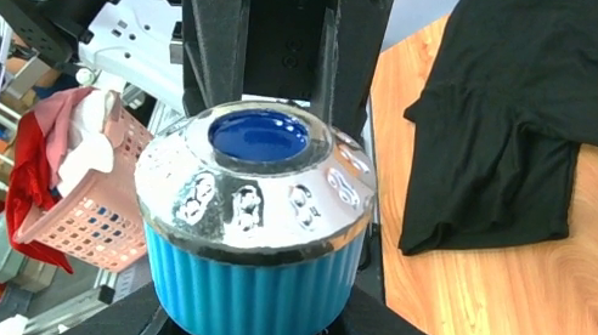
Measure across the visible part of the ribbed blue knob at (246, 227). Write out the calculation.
Actual size ≈ 3.6 cm
Endpoints: (148, 245), (372, 204)
Size in the image = sqrt((372 - 148)^2 + (245 - 204)^2) = 228 px
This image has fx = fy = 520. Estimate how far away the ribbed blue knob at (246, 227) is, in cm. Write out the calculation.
Depth = focal length * actual size / size in the image = 520 * 3.6 / 228 = 8.2 cm
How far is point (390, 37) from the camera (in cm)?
80.0
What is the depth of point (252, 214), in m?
0.07
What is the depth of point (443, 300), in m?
0.47
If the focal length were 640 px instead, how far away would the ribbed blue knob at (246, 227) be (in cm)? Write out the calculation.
Depth = focal length * actual size / size in the image = 640 * 3.6 / 228 = 10.1 cm
